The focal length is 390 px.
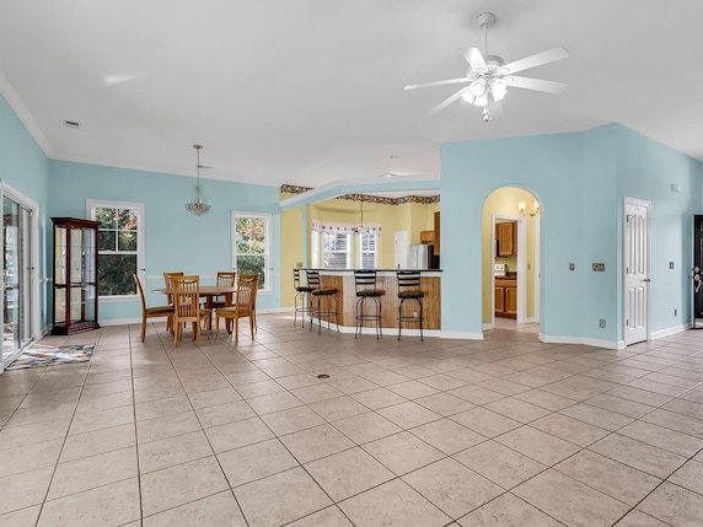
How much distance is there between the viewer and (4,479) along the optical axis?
210cm

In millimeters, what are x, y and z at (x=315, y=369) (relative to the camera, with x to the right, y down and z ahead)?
(-388, 1130, 4158)

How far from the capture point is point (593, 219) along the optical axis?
5201mm

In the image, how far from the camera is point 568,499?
75.0 inches

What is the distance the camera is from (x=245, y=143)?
5.84 m

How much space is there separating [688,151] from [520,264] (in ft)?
10.2

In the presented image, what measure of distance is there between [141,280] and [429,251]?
239 inches

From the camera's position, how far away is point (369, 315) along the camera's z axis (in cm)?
630

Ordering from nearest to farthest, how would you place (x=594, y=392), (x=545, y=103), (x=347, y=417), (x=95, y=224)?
(x=347, y=417) → (x=594, y=392) → (x=545, y=103) → (x=95, y=224)

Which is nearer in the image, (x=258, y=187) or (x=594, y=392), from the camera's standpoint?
(x=594, y=392)

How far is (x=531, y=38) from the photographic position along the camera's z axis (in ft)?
10.1

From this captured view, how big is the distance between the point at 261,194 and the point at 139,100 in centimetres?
424

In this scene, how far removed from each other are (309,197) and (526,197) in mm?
4129

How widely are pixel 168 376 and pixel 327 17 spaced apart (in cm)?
354

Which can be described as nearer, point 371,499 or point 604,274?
point 371,499

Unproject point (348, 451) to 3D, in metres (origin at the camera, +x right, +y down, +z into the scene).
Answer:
(-0.02, 1.15, 2.39)

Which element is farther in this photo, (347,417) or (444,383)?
(444,383)

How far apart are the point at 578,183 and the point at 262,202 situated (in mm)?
6014

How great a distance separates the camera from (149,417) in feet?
9.60

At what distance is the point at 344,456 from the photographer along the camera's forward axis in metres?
2.33

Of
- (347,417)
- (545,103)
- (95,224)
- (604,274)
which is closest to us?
(347,417)

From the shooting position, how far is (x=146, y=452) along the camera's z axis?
2381mm

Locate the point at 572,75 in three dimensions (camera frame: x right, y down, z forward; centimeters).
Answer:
(212, -181, 372)
